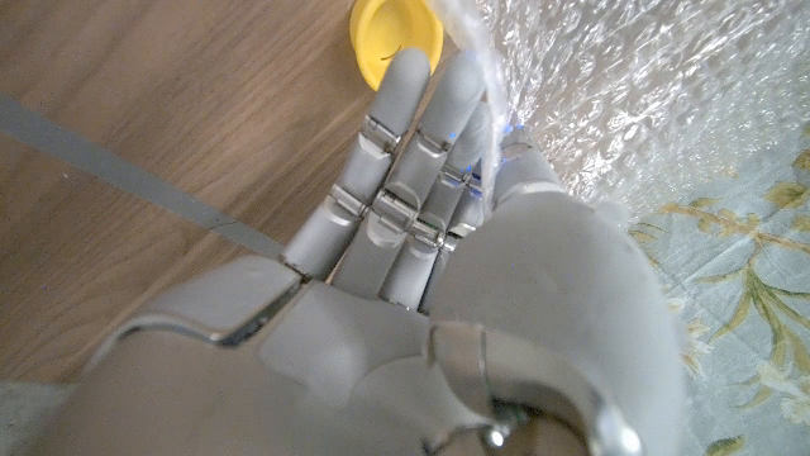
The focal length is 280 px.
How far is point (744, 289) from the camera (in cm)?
33.0
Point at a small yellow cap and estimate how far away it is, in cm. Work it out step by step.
Location: (392, 24)
Endpoints: (353, 45), (442, 45)
Apparent size = 442 − 353 = 89 px
Real size ≈ 5.5 cm
Distance = focal length × real size ÷ apparent size = 280 × 5.5 ÷ 89 = 17.3 cm
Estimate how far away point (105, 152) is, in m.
0.169
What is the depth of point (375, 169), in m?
0.096
